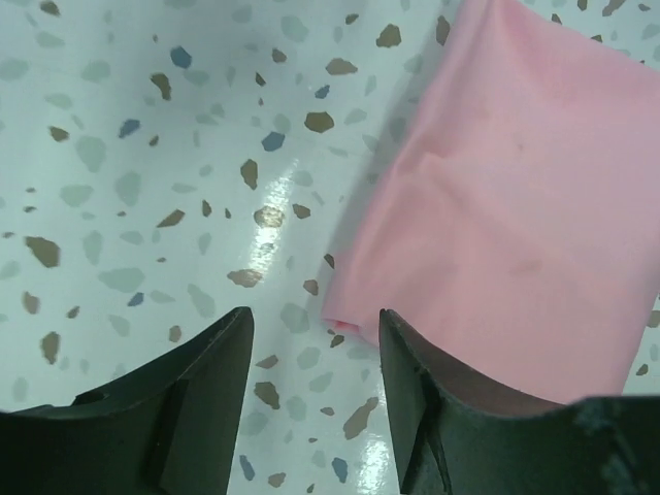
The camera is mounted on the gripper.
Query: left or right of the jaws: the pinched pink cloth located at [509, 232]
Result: right
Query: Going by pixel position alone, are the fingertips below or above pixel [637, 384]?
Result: above
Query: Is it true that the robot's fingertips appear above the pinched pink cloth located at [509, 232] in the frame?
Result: no
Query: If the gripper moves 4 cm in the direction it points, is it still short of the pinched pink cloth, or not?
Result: yes
